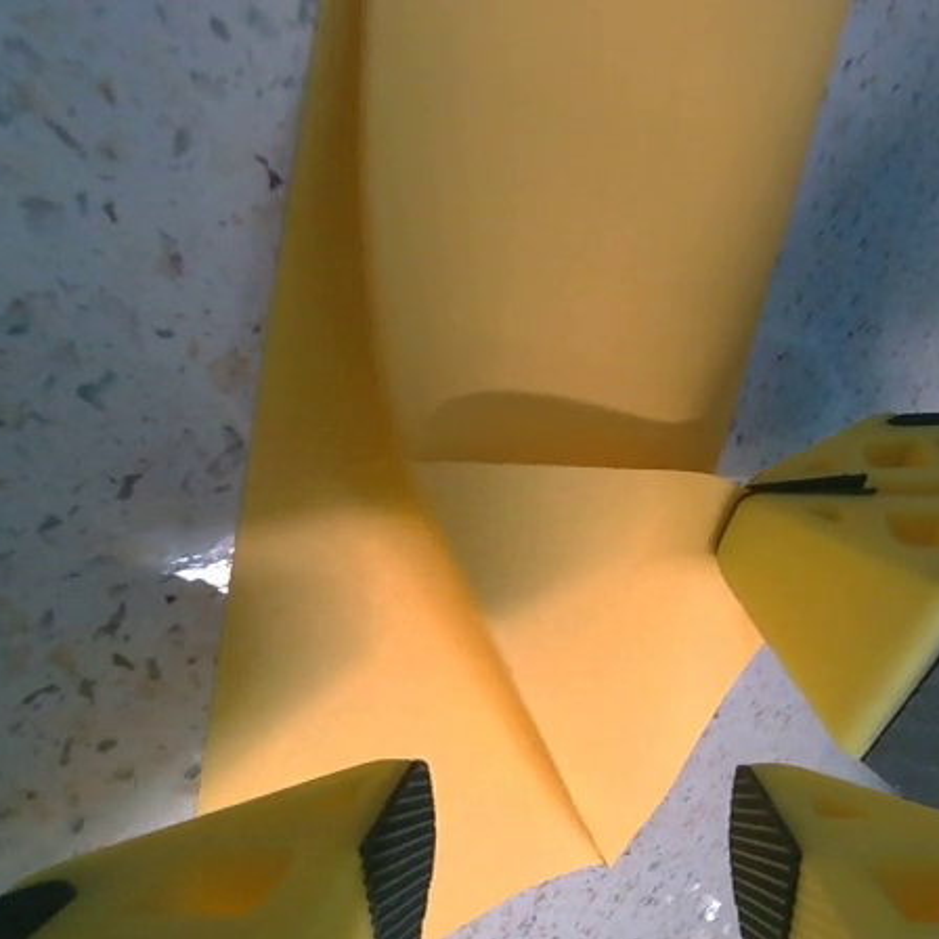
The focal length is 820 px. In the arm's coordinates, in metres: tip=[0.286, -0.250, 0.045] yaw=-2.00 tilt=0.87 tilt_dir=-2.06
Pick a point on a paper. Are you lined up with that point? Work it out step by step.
Paper: pixel (520, 627)
Spot straight below the gripper: (396, 673)
Gap right in the image: about 0.019 m
Gap up in the image: about -0.001 m
Image right, in the arm's axes = (cos(yaw), sin(yaw)) = (cos(-2.00), sin(-2.00)) = (-0.416, -0.909)
Image up, in the arm's axes = (-sin(yaw), cos(yaw)) = (0.909, -0.416)
Move = gap right * image right + gap up * image up = 0.019 * (-0.416, -0.909) + (-0.001) * (0.909, -0.416) = (-0.009, -0.017) m
Target = tip + move = (0.286, -0.250) + (-0.009, -0.017) = (0.277, -0.267) m
Distance to move = sqrt((-0.009)^2 + (-0.017)^2) = 0.019 m
Lined up (within 0.02 m)? 0.019 < 0.02, so yes
